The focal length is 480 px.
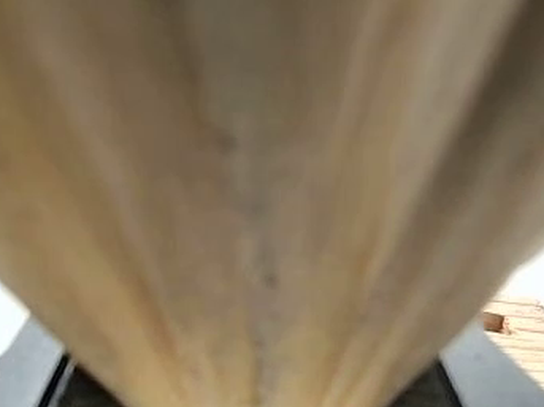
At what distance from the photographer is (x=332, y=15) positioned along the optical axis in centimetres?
3.9

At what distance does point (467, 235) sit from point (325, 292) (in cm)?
1.7

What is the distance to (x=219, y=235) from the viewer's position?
51 millimetres

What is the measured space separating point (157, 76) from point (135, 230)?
0.055 feet

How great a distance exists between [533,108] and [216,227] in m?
0.03

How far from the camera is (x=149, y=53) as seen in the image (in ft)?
0.13

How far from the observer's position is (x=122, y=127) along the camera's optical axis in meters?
0.04

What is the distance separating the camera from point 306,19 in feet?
0.13

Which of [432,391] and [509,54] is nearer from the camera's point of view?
[509,54]

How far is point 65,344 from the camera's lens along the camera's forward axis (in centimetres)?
6.1

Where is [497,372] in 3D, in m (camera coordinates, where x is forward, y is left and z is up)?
(0.064, -0.031, -0.023)

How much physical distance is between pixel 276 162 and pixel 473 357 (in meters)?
0.04

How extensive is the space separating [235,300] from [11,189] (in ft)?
0.09

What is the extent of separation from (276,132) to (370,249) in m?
0.02

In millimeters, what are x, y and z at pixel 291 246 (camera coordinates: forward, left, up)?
(52, -2, -5)

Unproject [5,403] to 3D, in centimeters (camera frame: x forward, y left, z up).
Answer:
(6.0, 3.4, -2.5)

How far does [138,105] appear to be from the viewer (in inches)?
1.69

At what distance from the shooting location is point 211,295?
5.6 centimetres

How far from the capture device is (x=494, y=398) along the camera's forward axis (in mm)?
61
